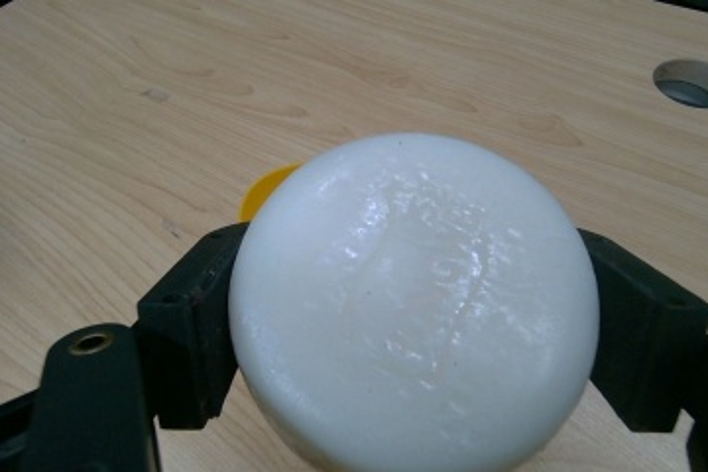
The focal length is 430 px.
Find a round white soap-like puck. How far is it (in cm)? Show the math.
Pixel: (413, 290)
Endpoints: (231, 302), (596, 302)
Size in pixels = 596 - 231 = 365 px
Real size ≈ 6.2 cm
Depth = focal length · real size / size in pixels = 430 · 6.2 / 365 = 7.3 cm
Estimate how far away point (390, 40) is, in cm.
32.5
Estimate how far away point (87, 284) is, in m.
0.230
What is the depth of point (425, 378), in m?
0.064
